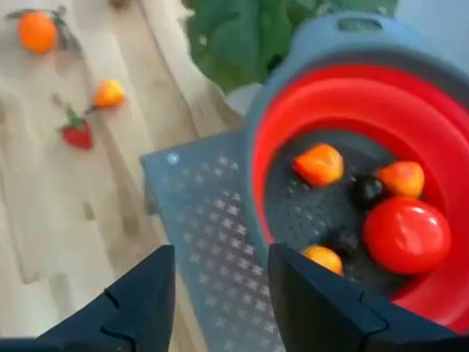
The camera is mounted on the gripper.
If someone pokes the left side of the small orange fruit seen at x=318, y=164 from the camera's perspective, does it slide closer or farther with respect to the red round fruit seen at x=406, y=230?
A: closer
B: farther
A
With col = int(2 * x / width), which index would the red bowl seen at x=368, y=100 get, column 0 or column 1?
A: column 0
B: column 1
B
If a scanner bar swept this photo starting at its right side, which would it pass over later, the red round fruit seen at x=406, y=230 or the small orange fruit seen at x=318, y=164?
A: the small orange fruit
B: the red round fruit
A
